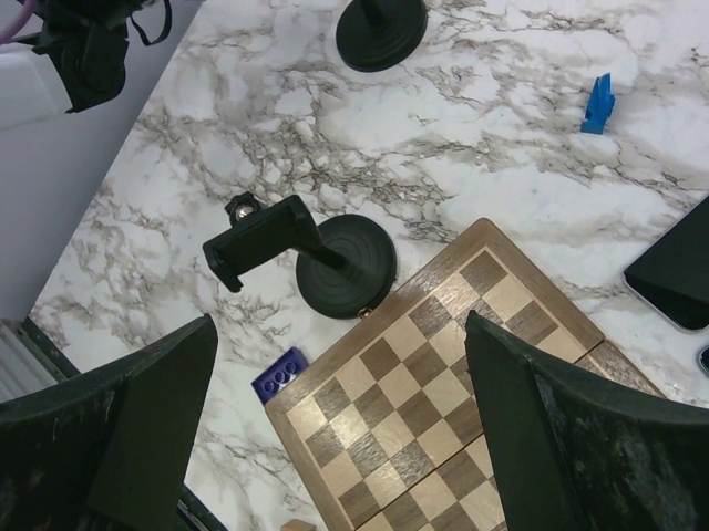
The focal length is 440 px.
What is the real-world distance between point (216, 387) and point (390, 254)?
9.96 inches

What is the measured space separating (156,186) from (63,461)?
604mm

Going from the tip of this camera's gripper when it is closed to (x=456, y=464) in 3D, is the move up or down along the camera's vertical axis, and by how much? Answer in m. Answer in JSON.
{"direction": "down", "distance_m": 0.143}

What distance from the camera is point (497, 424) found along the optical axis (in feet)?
0.366

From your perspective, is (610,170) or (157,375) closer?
(157,375)

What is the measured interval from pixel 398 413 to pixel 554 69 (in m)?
0.365

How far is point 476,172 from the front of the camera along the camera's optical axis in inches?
17.09

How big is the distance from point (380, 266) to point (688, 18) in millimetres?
358

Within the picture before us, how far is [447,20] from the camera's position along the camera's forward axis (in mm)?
488

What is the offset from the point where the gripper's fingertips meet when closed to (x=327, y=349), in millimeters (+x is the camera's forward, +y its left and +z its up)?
(305, 25, -65)

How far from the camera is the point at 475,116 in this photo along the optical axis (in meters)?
0.448

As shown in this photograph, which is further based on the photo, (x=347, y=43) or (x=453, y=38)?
(x=347, y=43)

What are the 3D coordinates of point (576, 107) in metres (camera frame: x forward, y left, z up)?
(0.410, -0.208, 0.152)

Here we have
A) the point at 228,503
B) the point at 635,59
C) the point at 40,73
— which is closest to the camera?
the point at 40,73

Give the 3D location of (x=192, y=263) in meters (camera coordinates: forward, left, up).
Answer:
(0.553, 0.211, 0.005)

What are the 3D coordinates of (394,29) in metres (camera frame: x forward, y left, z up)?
(0.494, -0.043, 0.273)

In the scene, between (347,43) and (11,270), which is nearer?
(347,43)

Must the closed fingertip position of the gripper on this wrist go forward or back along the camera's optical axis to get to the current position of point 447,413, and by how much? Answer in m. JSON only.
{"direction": "forward", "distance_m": 0.221}

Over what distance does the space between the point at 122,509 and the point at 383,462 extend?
323 mm

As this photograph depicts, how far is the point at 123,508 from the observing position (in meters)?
0.092

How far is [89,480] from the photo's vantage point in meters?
0.081

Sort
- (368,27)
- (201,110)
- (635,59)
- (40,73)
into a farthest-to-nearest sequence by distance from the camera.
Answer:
(201,110) → (368,27) → (635,59) → (40,73)

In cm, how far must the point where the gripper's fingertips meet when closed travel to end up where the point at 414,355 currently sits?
25.7

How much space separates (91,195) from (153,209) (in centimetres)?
17.6

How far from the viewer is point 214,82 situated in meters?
0.613

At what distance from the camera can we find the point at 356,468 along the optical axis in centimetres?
39.0

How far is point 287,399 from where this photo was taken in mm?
432
